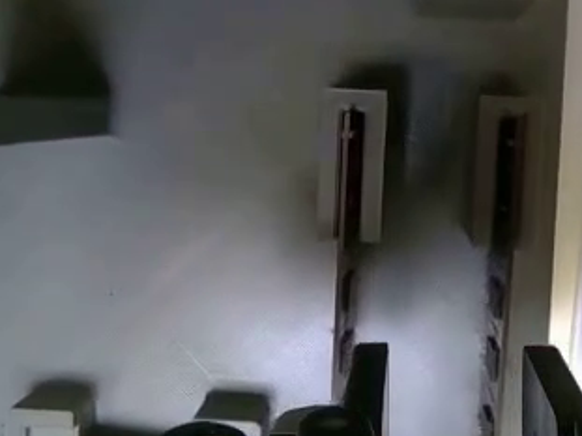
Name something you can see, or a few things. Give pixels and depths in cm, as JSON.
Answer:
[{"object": "grey holder tray", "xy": [182, 225], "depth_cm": 19.9}]

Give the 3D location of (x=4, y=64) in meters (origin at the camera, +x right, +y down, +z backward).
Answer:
(-0.073, -0.040, -0.199)

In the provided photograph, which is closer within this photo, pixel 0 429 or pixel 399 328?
pixel 399 328

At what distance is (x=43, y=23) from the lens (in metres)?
0.196

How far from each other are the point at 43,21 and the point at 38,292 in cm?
7.1

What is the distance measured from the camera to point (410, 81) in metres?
0.184

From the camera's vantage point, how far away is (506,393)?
189 millimetres

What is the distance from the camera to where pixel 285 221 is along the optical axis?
7.66 inches

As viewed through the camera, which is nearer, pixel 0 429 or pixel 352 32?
pixel 352 32

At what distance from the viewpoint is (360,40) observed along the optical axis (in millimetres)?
184

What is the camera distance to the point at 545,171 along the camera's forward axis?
18.4 cm

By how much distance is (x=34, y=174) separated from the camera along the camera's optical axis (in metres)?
0.203

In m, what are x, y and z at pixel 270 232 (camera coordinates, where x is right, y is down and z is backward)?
(-0.005, 0.004, -0.196)

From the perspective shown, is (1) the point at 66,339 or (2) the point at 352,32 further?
(1) the point at 66,339

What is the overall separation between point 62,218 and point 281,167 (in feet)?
0.192

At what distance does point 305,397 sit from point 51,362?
0.068 m

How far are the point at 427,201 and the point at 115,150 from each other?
81 mm

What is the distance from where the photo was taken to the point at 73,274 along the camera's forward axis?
206 mm
